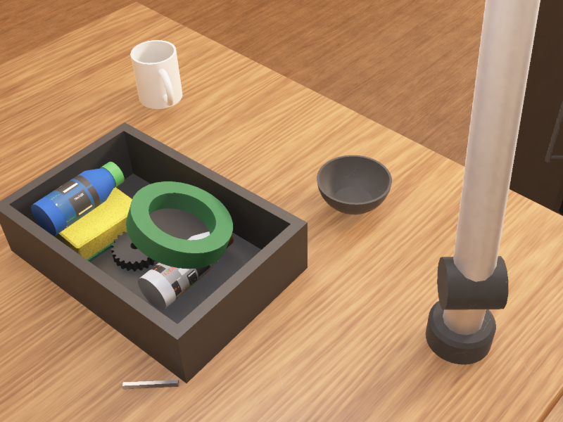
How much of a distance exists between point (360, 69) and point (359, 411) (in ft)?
6.089

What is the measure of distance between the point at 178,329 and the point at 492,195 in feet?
1.036

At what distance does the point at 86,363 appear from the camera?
0.750 m

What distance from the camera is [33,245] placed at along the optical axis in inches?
31.64

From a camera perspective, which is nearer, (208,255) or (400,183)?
(208,255)

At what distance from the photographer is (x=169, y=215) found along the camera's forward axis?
90.4cm

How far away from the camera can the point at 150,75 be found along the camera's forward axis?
3.397ft

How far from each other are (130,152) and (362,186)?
305mm

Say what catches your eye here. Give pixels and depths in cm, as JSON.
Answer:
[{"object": "bowl", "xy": [354, 183], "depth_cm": 93.3}, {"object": "mug", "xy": [157, 76], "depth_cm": 103.7}]

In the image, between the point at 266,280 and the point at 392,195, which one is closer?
the point at 266,280

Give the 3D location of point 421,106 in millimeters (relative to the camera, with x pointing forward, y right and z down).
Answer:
(2258, 440, -329)

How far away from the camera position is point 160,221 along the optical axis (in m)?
0.897

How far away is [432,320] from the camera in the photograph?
2.419ft

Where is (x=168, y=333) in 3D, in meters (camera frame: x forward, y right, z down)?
(0.684, -0.108, 0.117)

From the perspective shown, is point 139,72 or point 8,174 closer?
point 8,174

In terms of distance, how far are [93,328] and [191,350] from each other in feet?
0.455

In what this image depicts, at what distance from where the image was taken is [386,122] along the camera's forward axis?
220.4 cm

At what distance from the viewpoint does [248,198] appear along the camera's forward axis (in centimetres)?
81.7
